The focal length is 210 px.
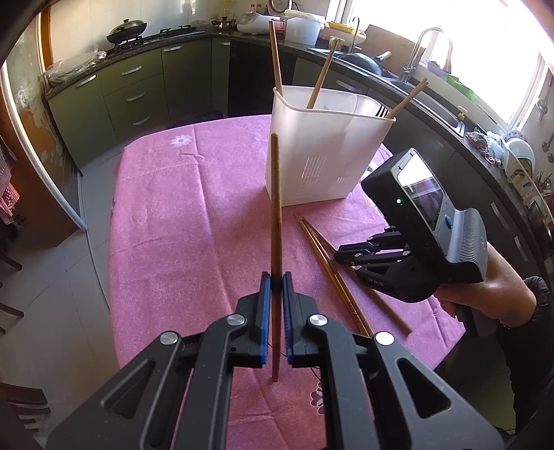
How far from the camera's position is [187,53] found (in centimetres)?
106.4

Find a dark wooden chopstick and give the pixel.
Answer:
(276, 208)

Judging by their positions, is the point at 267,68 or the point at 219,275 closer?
the point at 219,275

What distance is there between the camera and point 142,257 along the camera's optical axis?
23.5 centimetres

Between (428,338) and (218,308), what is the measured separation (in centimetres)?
29.7

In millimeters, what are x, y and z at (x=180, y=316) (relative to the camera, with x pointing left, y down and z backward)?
(106, 101, -207)

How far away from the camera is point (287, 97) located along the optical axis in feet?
0.682

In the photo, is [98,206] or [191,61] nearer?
[98,206]

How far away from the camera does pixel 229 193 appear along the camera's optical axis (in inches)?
12.12

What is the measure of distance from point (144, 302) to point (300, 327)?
0.214 m

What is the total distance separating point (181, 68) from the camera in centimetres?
114.1

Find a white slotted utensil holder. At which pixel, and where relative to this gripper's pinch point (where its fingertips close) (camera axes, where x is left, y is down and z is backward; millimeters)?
(325, 152), offset (-58, -119, -97)

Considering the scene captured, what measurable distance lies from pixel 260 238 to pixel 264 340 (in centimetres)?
20.4

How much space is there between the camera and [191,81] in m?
1.298

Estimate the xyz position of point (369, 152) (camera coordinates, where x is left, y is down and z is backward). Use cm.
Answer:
(-12.2, -9.6, -24.4)

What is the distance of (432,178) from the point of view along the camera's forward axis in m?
0.152

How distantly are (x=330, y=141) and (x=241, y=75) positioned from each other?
51.89 inches

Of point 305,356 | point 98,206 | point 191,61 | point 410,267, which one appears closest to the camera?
point 305,356

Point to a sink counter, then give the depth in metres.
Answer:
(433, 93), 0.764 metres

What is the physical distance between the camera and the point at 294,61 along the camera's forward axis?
2.634 feet

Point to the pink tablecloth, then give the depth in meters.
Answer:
(194, 208), 0.286 meters
